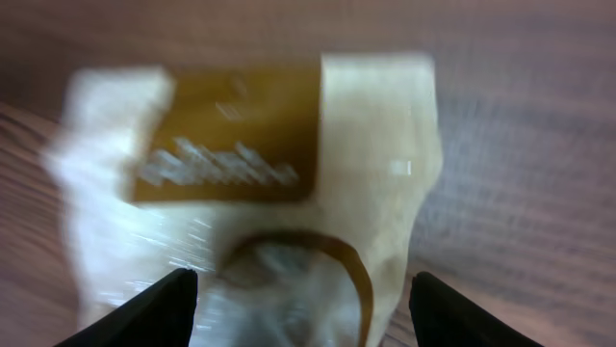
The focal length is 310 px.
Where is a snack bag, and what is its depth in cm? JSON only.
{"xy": [246, 173], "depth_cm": 13.4}
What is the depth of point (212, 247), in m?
0.13
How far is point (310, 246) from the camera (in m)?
0.13
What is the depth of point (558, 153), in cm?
12.0
